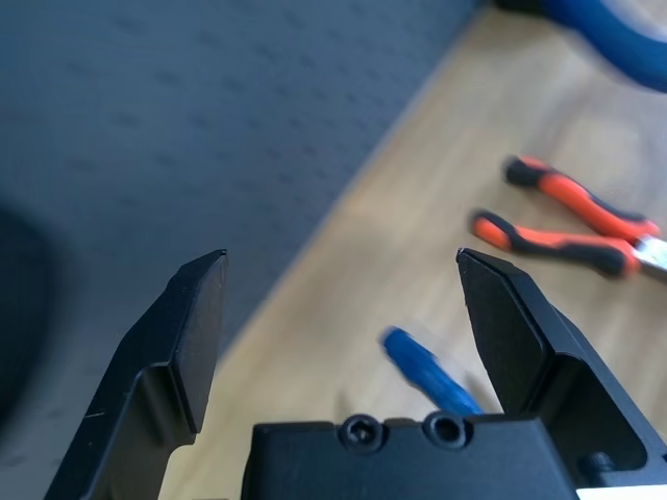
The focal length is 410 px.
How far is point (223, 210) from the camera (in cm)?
21.6
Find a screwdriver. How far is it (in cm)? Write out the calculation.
Position in the image: (422, 369)
Opposite edges: (416, 388), (440, 366)
Span in the image = sqrt((440 - 416)^2 + (388 - 366)^2) = 33 px
True span: about 1.9 cm
Distance from the camera = focal length * true span / span in the image = 410 * 1.9 / 33 = 23.6 cm
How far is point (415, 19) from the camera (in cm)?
29.2
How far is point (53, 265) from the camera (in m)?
0.16
